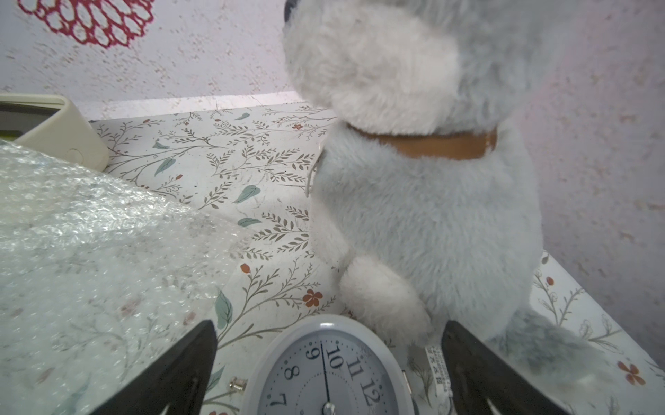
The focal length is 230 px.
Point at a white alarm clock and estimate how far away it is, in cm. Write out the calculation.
Location: (329, 369)
Endpoints: (257, 364), (398, 364)
Apparent size = 398 - 257 = 141 px
Actual size ≈ 7.3 cm
Distance = focal length * actual size / apparent size = 230 * 7.3 / 141 = 11.9 cm
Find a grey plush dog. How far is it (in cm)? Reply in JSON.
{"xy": [428, 227], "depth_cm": 10.9}
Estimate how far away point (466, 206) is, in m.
0.105
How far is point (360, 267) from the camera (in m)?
0.145
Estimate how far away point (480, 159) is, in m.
0.106
